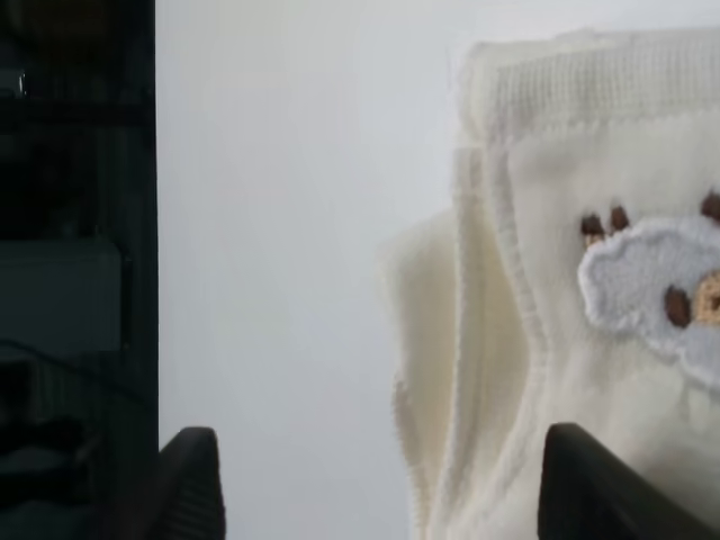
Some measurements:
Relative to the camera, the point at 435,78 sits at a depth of 21 centimetres.
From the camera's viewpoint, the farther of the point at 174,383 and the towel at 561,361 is the point at 174,383.
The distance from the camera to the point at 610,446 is 13 centimetres.
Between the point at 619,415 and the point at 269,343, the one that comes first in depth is the point at 619,415.
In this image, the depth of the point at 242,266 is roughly 36 centimetres.
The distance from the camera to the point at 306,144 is 29 centimetres.
